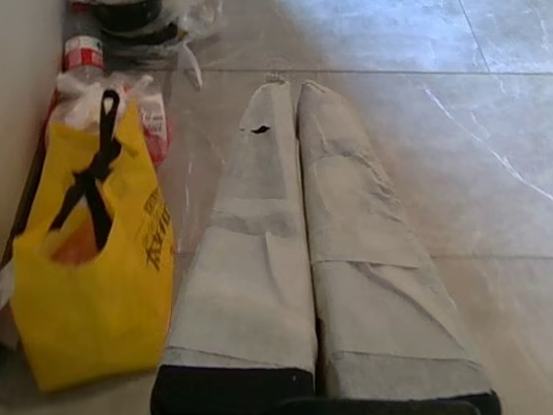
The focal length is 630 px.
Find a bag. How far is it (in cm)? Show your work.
Location: (110, 213)
Endpoints: (88, 380), (97, 136)
Size in pixels = √((97 - 88)² + (380 - 136)²) = 244 px
Real size ≈ 27.8 cm
Depth = focal length · real size / size in pixels = 630 · 27.8 / 244 = 71.8 cm
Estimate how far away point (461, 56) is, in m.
1.216
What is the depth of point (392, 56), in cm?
121.6
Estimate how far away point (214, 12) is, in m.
1.229
